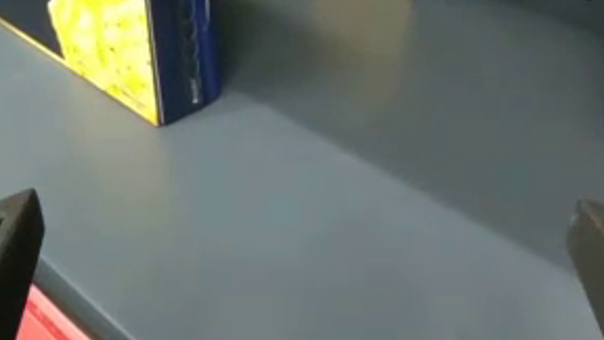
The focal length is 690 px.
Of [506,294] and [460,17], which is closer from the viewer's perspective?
[506,294]

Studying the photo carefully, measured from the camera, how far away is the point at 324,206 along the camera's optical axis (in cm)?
28.7

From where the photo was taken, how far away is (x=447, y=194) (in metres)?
0.294

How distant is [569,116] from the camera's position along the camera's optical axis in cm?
33.5

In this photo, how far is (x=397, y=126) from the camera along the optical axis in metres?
0.329

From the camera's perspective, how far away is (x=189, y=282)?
0.254 metres

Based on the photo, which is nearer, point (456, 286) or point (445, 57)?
point (456, 286)

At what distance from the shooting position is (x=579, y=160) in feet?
1.022

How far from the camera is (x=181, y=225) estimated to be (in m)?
0.276

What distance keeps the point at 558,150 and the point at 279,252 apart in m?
0.139

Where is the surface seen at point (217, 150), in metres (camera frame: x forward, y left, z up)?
(0.312, 0.039, 0.009)

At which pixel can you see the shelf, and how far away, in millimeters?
(389, 280), 258 millimeters

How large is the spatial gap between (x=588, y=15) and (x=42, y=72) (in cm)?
29.1

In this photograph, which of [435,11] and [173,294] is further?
[435,11]

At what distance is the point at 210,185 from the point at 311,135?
0.056 metres

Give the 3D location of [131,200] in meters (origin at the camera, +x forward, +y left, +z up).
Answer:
(0.286, 0.072, -0.013)

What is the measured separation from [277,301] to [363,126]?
0.366 ft

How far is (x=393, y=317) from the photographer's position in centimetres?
24.4
